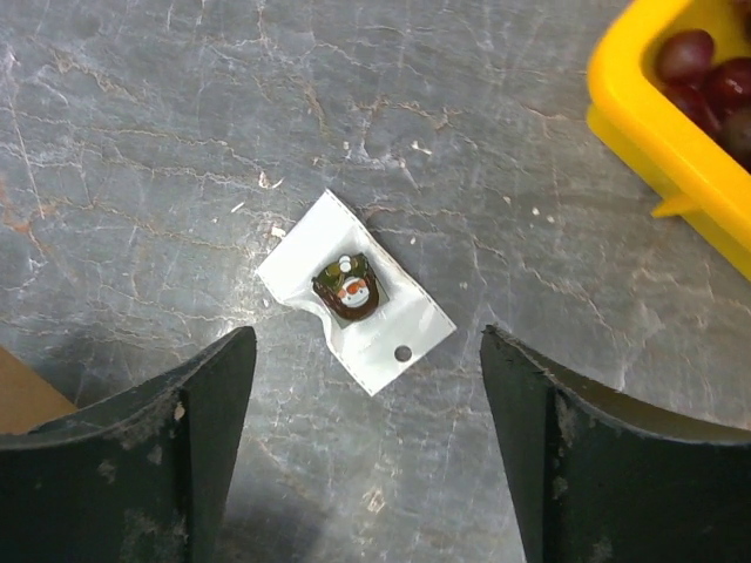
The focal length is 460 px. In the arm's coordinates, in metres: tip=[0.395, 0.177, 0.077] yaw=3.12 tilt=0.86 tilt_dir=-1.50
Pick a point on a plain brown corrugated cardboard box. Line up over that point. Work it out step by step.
Plain brown corrugated cardboard box: at (32, 404)
Spot straight below the gripper: (382, 319)
Offset right in the picture ≈ -0.147 m
Offset up in the picture ≈ -0.033 m
Picture right, in the arm's axes = (cos(yaw), sin(yaw)) = (cos(3.12), sin(3.12)) = (-1.000, 0.022)
Picture up, in the arm's axes = (-sin(yaw), cos(yaw)) = (-0.022, -1.000)
Move = offset right * picture right + offset up * picture up = -0.147 * (-1.000, 0.022) + (-0.033) * (-0.022, -1.000) = (0.148, 0.030) m
New position = tip + move = (0.395, 0.177) + (0.148, 0.030) = (0.543, 0.207) m
Length of the move = sqrt(0.148^2 + 0.030^2) = 0.151 m
Lined up before moving (within 0.02 m)? 0.151 >= 0.02, so no
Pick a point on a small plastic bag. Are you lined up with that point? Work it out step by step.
Small plastic bag: at (330, 270)
Spot straight below the gripper: (382, 319)
Offset right in the picture ≈ -0.021 m
Offset up in the picture ≈ 0.023 m
Picture right, in the arm's axes = (cos(yaw), sin(yaw)) = (cos(3.12), sin(3.12)) = (-1.000, 0.022)
Picture up, in the arm's axes = (-sin(yaw), cos(yaw)) = (-0.022, -1.000)
Move = offset right * picture right + offset up * picture up = -0.021 * (-1.000, 0.022) + 0.023 * (-0.022, -1.000) = (0.020, -0.023) m
New position = tip + move = (0.395, 0.177) + (0.020, -0.023) = (0.415, 0.154) m
Length of the move = sqrt(0.020^2 + (-0.023)^2) = 0.030 m
Lined up (within 0.02 m)? 0.030 >= 0.02, so no
